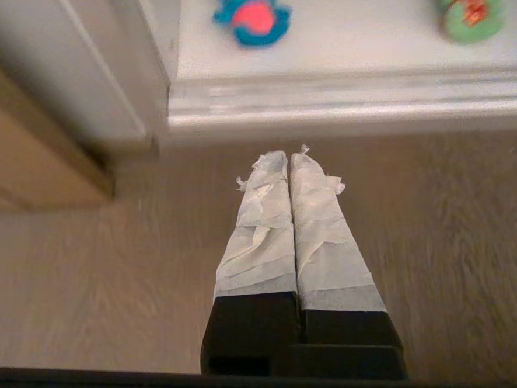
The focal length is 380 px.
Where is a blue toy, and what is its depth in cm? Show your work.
Position in the image: (251, 13)
Opposite edges: (222, 6), (290, 10)
Span in the image = √((290 − 222)² + (10 − 6)²) = 68 px
Physical span ≈ 13.6 cm
Distance from the camera = focal length × physical span ÷ span in the image = 380 × 13.6 ÷ 68 = 76.0 cm
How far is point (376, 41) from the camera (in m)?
0.769
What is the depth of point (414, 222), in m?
0.717
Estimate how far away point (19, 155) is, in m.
0.528
